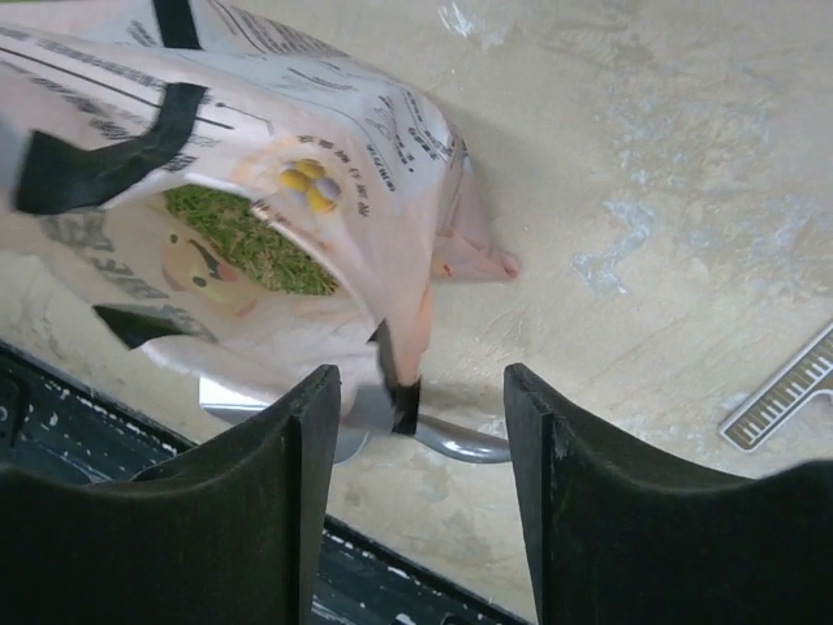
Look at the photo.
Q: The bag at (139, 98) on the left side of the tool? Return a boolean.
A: true
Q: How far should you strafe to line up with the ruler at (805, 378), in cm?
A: About 21.6 centimeters right, I think.
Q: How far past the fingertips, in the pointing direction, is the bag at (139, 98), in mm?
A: Around 75 millimeters forward.
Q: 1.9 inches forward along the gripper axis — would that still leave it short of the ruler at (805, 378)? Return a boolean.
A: true
